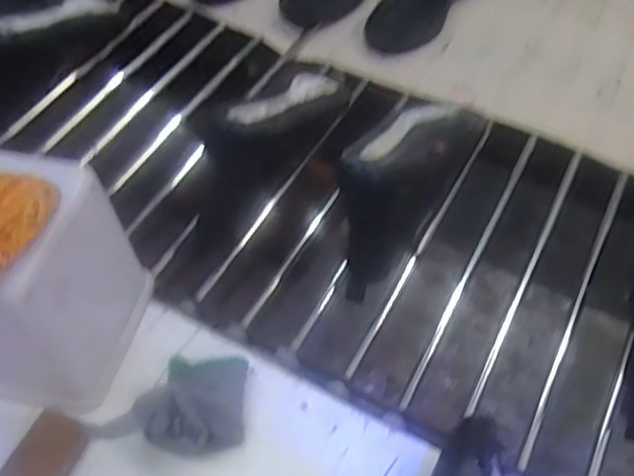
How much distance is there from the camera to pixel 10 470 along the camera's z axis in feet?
1.73

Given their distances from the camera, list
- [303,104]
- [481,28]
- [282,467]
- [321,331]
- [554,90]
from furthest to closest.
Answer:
[481,28], [554,90], [303,104], [321,331], [282,467]

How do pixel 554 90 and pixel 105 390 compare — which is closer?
pixel 105 390

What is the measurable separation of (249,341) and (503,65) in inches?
20.62

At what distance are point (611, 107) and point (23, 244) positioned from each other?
695mm

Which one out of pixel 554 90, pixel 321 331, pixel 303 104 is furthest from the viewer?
pixel 554 90

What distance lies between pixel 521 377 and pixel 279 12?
0.61 meters

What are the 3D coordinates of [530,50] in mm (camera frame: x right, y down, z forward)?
(295, -257, 904)

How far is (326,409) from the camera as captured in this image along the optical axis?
548mm

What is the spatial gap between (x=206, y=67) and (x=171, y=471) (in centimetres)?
57.8

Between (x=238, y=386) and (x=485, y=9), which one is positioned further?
(x=485, y=9)

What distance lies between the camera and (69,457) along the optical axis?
525mm

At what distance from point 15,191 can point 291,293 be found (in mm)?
290

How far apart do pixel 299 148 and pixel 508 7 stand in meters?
0.44

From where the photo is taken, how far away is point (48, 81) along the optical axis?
2.870 feet

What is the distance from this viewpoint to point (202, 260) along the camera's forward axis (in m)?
0.70

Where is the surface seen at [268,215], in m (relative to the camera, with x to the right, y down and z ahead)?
(-0.053, -0.024, 0.736)

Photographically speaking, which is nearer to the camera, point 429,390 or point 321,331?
point 321,331

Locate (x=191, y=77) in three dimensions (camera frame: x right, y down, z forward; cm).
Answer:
(-16.7, -21.4, 90.6)

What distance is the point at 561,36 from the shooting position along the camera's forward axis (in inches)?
36.06

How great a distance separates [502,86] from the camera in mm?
851

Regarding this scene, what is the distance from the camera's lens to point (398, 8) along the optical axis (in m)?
0.95

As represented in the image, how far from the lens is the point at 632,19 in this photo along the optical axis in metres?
0.94
